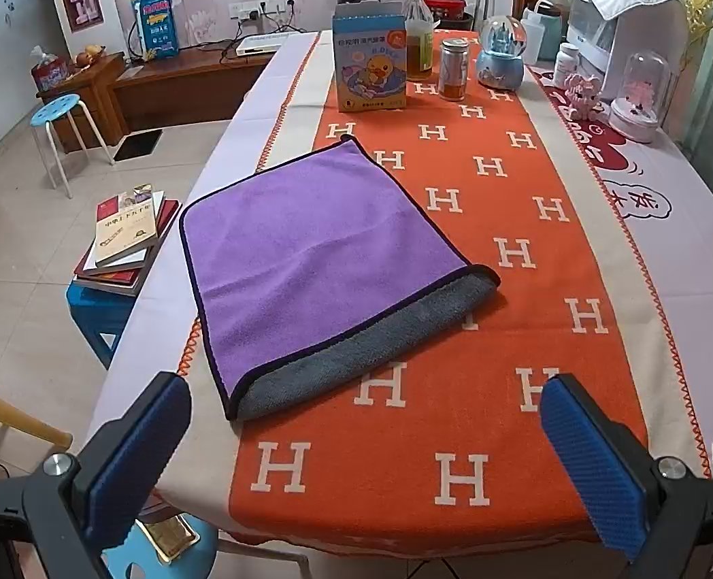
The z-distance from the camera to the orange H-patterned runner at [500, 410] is 35.1 cm.
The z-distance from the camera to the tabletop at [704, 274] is 42.8 cm.
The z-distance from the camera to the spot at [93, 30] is 191.2 cm.
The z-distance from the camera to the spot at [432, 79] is 77.5 cm.
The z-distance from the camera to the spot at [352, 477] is 32.3 cm.
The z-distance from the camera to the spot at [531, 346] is 39.0 cm.
